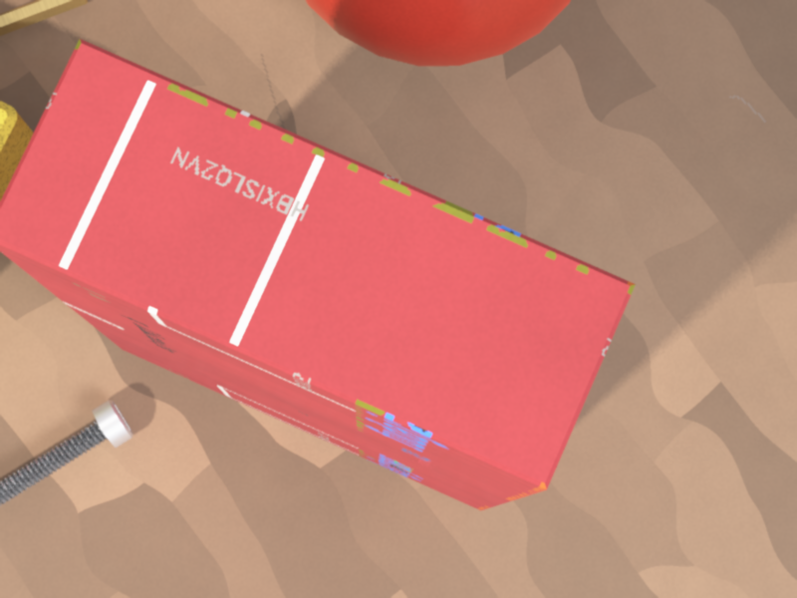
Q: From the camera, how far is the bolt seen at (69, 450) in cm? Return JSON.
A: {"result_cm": 45.8}
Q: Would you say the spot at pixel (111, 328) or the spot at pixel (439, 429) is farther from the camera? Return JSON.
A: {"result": "spot at pixel (111, 328)"}
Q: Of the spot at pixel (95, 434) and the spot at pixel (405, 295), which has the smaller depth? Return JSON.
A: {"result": "spot at pixel (405, 295)"}
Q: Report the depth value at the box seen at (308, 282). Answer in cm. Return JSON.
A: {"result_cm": 29.8}
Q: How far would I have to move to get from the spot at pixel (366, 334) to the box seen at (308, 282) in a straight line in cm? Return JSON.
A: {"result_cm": 1.3}
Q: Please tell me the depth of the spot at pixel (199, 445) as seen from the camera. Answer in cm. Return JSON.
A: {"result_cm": 46.7}
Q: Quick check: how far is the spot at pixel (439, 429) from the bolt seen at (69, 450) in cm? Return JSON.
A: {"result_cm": 18.7}
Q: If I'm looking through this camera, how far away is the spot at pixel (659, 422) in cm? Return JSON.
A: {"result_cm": 47.0}
